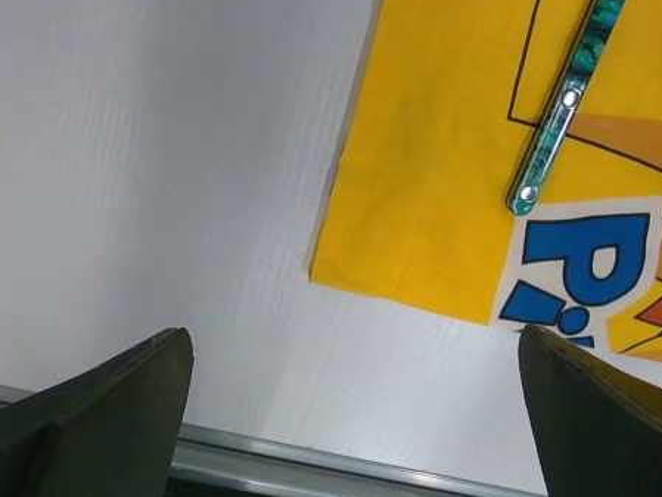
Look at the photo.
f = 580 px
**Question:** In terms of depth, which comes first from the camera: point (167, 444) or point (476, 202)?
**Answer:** point (167, 444)

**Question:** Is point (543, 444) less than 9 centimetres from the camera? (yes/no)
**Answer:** no

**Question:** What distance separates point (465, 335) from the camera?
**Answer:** about 30.5 centimetres

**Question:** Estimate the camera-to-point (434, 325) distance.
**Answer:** about 30.2 centimetres

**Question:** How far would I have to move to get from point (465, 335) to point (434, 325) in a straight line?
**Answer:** about 1.9 centimetres

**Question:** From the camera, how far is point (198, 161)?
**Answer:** about 26.6 centimetres

